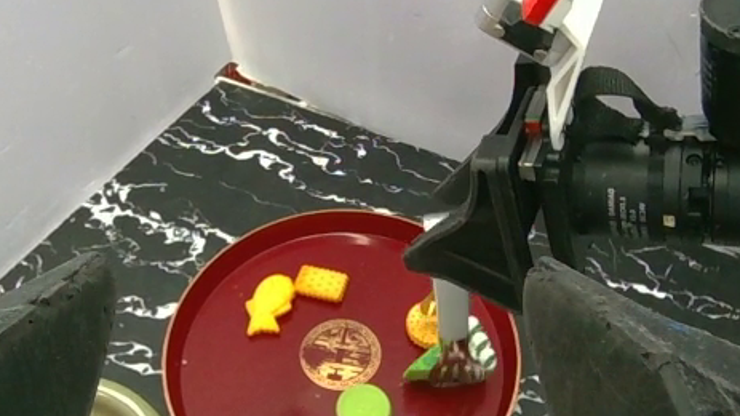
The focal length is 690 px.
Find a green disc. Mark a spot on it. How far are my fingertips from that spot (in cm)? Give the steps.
Where the fingertips would meet: at (316, 266), depth ≈ 14.9 cm
Green disc: at (362, 405), depth ≈ 56.3 cm
Ahead = object depth − fingertip depth = 56.3 − 14.9 = 41.4 cm
Right of the fingertips ≈ 3.0 cm
Down from the fingertips ≈ 16.2 cm
Straight-line distance = √(ahead² + right² + down²) = √(41.4² + 3.0² + 16.2²) = 44.6 cm
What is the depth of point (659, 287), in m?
0.65
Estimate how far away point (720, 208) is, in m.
0.28
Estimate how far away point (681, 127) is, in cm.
30.5
